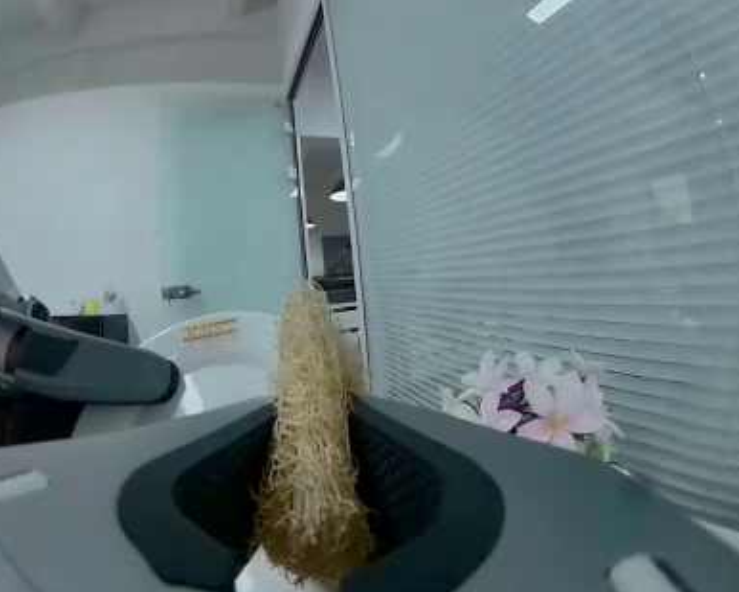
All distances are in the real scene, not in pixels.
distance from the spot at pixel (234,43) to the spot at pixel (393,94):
2.09 m.
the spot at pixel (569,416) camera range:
0.21 m.
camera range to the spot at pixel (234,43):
1.63 m.
